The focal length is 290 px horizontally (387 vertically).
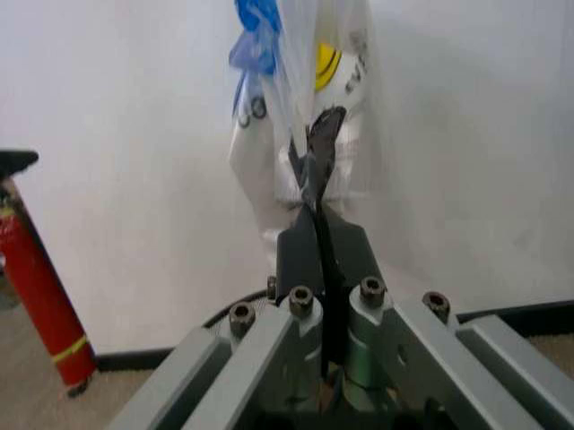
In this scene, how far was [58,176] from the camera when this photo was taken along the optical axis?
0.717 m

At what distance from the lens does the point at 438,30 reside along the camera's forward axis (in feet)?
1.442

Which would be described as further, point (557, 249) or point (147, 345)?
point (147, 345)

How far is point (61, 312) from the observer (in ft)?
2.824

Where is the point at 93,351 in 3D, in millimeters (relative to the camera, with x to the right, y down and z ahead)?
(-594, 317, 905)

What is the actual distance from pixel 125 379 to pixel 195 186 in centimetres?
53.2

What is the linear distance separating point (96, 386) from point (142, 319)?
0.252m

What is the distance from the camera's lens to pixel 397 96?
479 millimetres

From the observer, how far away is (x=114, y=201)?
0.694m

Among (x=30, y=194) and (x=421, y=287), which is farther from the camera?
(x=30, y=194)

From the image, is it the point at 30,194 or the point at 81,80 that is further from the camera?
the point at 30,194

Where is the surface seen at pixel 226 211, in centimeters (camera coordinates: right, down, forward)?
(-12.2, -0.8, 62.5)

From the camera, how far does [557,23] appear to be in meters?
0.405

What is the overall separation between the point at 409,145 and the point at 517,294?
0.293 m

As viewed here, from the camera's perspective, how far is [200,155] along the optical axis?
1.970 ft

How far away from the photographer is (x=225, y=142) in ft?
1.898

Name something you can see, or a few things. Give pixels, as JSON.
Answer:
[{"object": "garbage bag", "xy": [292, 81]}]

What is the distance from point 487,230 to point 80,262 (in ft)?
3.148
